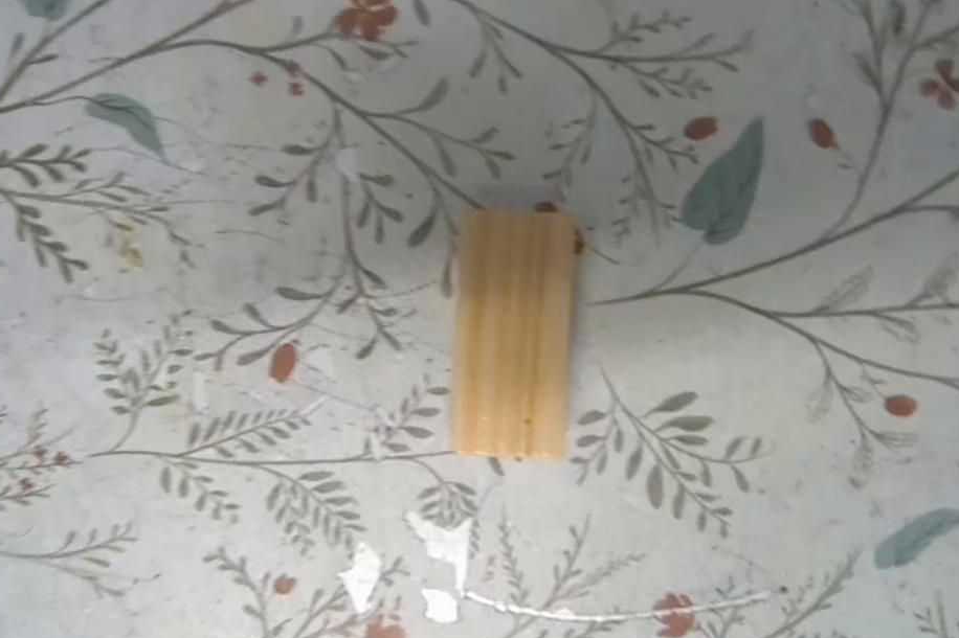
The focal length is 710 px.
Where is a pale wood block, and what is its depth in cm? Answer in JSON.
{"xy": [517, 249], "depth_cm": 18.0}
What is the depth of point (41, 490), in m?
0.208
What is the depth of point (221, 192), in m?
0.199
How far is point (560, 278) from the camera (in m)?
0.180
